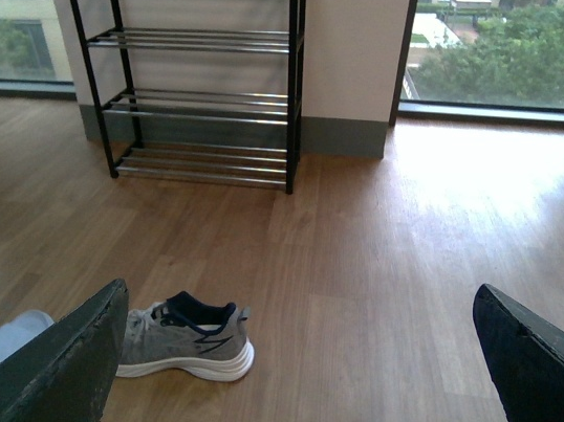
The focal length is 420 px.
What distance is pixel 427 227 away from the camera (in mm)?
995

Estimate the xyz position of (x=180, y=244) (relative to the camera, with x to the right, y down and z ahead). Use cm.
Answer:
(-22.0, 7.3, 90.5)

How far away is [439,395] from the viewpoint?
64.3 centimetres

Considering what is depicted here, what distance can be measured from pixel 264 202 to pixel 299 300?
1.104 ft

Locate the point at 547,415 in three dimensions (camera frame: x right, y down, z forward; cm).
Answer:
(4.8, 3.7, 7.8)

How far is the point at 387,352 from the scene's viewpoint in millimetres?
700

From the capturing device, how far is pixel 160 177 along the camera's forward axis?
113.6 centimetres

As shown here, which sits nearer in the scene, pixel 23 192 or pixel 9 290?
pixel 9 290

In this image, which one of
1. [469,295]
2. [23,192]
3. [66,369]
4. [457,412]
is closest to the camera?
[66,369]

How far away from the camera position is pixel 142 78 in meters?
1.237

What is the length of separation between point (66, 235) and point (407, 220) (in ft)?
2.594

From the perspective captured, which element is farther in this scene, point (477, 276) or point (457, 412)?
point (477, 276)

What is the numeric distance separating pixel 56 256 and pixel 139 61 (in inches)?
25.68

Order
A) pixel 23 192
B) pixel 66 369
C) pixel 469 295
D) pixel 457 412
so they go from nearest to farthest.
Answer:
pixel 66 369
pixel 457 412
pixel 469 295
pixel 23 192

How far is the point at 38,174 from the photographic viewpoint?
112.2cm

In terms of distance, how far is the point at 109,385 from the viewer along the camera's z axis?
0.090 meters

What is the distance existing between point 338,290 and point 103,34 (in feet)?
2.979

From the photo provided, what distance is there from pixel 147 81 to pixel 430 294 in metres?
0.984

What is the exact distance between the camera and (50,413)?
0.226 ft

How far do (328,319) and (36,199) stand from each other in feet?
2.587

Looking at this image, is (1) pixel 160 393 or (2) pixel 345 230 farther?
(2) pixel 345 230

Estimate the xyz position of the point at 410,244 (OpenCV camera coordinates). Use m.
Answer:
(0.284, 0.074, 0.938)

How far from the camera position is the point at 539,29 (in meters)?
1.495
